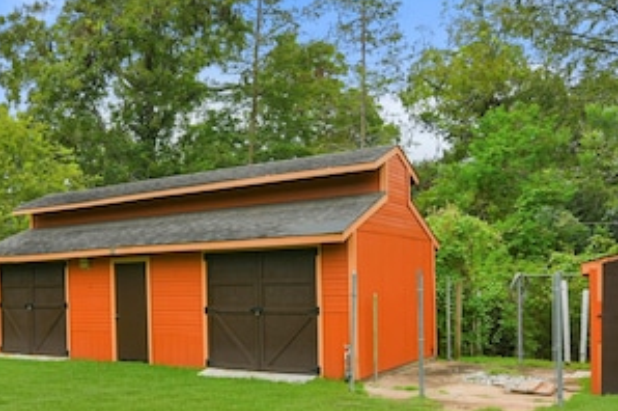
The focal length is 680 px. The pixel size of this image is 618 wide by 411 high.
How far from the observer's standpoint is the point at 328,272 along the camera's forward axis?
30.9 ft

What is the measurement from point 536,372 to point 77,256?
24.3 feet

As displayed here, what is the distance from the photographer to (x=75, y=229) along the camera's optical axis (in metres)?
13.1

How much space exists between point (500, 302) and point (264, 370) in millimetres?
4736

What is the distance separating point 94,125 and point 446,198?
12.7 metres

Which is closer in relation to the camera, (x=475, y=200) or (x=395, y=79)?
(x=475, y=200)

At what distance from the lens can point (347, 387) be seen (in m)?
8.45

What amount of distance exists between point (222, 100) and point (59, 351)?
15095 millimetres

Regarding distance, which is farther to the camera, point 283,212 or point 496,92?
point 496,92

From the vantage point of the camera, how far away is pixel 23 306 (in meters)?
12.1

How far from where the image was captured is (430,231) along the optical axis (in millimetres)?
12367

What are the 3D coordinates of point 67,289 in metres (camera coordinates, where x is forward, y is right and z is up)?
(11.67, -4.36, -1.49)

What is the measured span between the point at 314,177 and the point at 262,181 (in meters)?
0.94

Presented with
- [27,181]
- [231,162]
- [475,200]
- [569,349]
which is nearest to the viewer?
[569,349]

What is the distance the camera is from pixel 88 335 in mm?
11305

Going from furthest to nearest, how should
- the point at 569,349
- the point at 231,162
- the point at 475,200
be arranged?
the point at 231,162, the point at 475,200, the point at 569,349

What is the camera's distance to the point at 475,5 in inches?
876

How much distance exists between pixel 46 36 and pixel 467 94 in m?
15.0

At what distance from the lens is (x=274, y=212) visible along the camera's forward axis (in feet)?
35.9

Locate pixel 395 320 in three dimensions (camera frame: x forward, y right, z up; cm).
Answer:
(1062, 129, -179)

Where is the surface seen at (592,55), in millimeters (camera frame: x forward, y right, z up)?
(19441, 7110, 3746)

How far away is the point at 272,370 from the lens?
31.5 feet

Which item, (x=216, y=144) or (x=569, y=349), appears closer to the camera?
(x=569, y=349)
